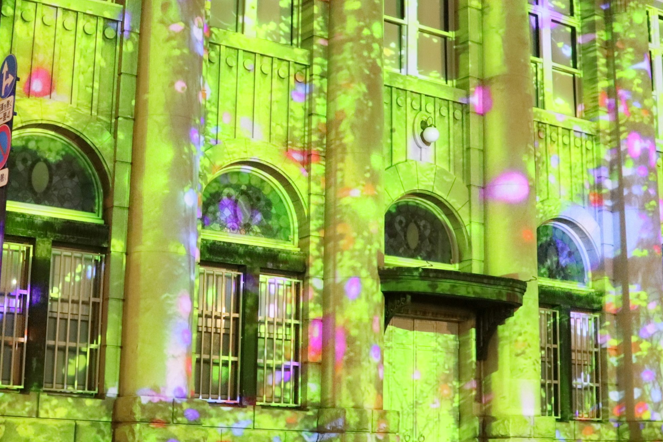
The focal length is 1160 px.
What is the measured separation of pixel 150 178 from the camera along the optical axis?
16.0 meters

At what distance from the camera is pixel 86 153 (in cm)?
1625

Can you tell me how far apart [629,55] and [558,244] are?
389 centimetres

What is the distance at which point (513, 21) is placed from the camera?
20134 mm

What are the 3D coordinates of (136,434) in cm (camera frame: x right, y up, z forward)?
(-255, -279, 1523)

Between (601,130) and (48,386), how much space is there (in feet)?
38.1

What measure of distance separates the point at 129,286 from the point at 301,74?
4.73 meters

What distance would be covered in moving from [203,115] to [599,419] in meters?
9.32

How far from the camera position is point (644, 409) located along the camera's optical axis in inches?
827

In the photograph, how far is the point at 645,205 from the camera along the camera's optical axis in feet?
71.4

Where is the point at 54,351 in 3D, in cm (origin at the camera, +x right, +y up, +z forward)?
(-377, -178, 1569)

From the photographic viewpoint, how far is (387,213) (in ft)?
62.9

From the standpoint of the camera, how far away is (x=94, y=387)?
15947 millimetres

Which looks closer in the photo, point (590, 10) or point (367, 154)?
point (367, 154)

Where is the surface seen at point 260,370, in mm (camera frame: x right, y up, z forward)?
(-1062, -2226, 17430)

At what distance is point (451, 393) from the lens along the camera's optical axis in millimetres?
19494

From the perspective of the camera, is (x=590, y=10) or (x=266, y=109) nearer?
(x=266, y=109)

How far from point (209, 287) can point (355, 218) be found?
2.47m

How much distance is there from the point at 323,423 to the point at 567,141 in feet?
25.1

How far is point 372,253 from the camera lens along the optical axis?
17.8 metres
